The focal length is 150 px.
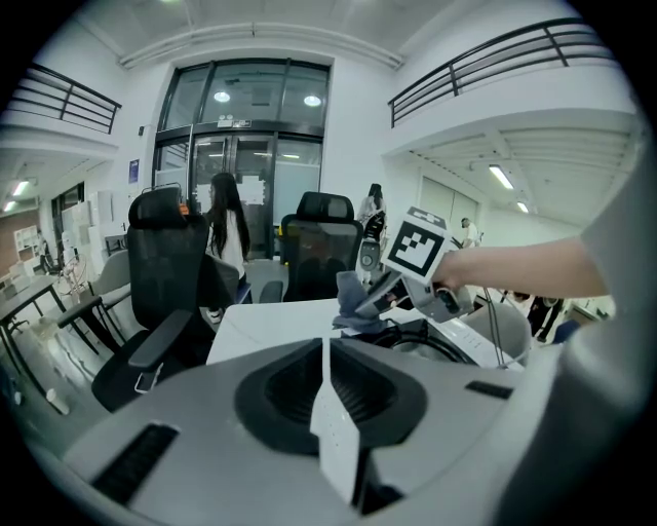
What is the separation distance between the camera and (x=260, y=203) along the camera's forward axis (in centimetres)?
274.4

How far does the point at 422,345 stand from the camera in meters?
0.220

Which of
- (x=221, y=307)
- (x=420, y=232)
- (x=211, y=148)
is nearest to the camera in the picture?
(x=420, y=232)

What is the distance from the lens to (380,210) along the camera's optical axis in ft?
6.643

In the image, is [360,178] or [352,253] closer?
[352,253]

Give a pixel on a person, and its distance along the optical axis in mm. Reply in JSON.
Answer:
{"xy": [227, 242], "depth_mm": 878}

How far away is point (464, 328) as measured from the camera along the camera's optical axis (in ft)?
0.816

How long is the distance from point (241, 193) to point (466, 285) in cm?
329.8

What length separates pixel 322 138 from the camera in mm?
2556

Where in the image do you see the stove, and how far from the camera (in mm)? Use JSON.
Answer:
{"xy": [431, 344], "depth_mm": 218}

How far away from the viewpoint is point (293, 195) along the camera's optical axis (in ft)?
9.393

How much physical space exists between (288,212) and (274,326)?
9.514ft

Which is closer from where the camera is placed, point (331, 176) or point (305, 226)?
point (305, 226)

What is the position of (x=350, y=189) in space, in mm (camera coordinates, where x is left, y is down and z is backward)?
(-473, -1418, -2810)

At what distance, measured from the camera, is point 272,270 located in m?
2.678

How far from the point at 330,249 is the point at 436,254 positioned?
2.650 feet

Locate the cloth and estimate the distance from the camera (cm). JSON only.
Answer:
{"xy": [354, 303], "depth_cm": 27.1}

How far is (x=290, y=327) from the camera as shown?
0.366 meters

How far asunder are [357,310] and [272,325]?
229 mm

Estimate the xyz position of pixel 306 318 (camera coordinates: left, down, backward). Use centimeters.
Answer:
(5.3, 15.3, -40.2)
